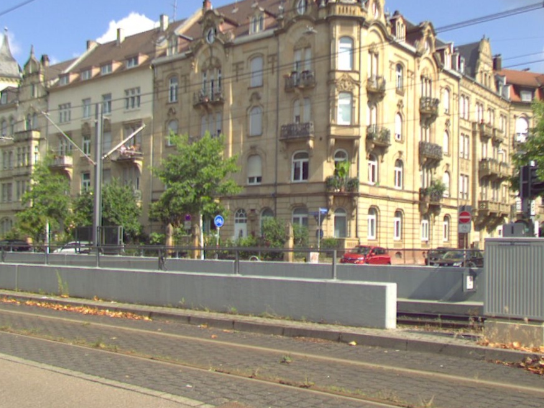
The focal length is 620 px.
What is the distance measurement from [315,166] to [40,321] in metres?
32.7

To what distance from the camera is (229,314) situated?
10254 millimetres

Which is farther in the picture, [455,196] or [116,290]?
[455,196]

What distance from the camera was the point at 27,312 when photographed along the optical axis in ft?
38.1

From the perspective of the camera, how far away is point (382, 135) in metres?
44.2

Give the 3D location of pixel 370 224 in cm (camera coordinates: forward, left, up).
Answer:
(4406, -700, -141)

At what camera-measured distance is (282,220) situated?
43.6 meters

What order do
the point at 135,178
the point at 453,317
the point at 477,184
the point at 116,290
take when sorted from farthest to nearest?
the point at 477,184
the point at 135,178
the point at 453,317
the point at 116,290

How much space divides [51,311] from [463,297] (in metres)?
10.2

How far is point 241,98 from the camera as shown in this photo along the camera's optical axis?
46821mm

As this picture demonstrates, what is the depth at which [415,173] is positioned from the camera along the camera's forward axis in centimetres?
4897

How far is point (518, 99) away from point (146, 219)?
42.2m

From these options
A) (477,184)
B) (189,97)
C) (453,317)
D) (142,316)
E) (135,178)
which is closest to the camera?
(142,316)

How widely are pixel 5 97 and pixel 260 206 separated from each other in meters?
38.5

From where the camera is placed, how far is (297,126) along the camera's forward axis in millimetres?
42492

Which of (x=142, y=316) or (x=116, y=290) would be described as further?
(x=116, y=290)

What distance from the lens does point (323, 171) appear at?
137 feet

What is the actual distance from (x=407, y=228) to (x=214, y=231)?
15680 mm

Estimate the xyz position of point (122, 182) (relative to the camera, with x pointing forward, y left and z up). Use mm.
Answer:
(55233, 13347, 1876)

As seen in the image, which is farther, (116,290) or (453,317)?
(453,317)

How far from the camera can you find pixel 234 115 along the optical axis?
47.1m

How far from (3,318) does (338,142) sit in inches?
1305

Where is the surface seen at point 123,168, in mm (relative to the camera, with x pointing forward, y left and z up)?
(55243, 13306, 3065)
